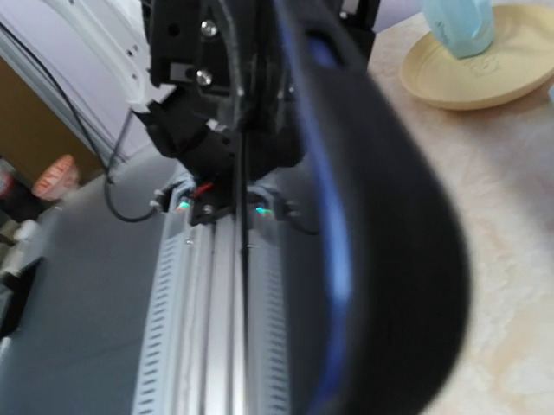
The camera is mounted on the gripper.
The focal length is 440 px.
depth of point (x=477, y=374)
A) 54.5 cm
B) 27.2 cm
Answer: B
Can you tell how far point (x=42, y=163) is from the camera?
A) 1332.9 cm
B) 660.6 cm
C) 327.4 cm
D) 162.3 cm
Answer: D
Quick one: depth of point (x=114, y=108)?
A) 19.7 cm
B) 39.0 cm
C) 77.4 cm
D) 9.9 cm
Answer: C
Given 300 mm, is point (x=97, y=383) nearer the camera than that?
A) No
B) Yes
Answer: A
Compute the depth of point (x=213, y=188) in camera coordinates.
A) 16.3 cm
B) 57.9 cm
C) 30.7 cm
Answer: B
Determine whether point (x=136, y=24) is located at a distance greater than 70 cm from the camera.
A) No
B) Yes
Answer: A
